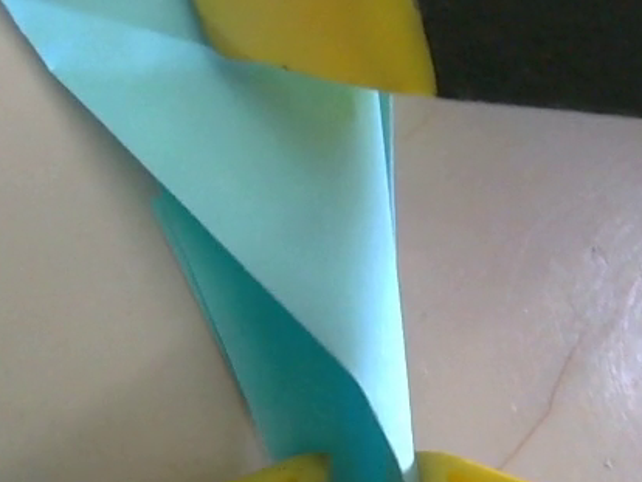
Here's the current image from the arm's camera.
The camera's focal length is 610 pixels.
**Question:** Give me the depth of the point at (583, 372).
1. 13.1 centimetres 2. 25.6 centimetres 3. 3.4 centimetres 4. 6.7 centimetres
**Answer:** 1

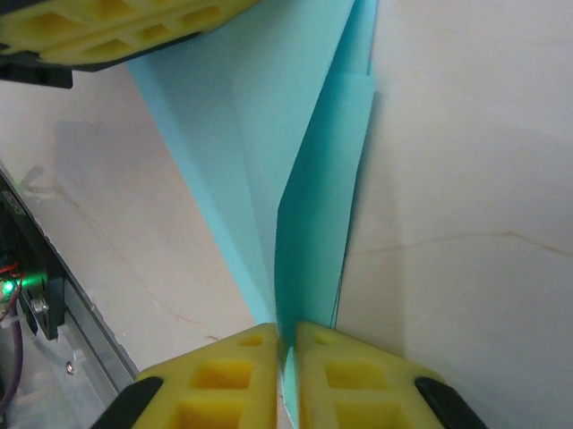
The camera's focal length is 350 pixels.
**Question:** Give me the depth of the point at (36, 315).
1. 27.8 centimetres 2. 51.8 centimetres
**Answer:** 1

